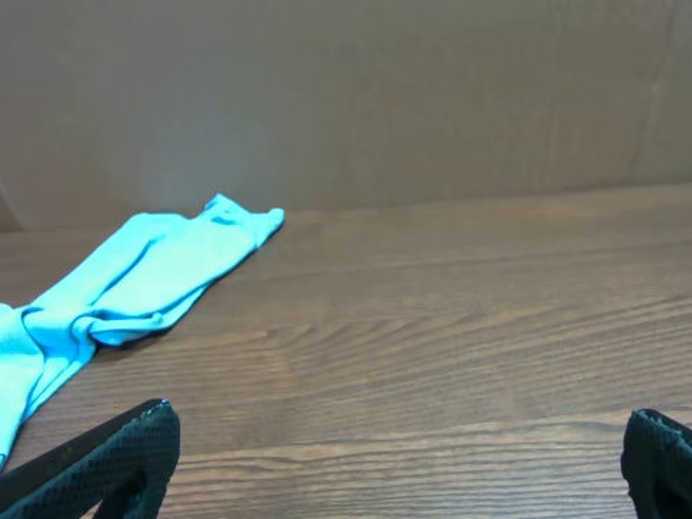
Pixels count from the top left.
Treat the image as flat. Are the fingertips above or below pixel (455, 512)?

Above.

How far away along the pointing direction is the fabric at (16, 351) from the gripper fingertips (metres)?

0.215 m.

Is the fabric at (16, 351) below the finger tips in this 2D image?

No.

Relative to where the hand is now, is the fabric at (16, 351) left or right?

Left.

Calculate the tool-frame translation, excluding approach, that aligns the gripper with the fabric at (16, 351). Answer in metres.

0.295 m to the left, then 0.145 m down.

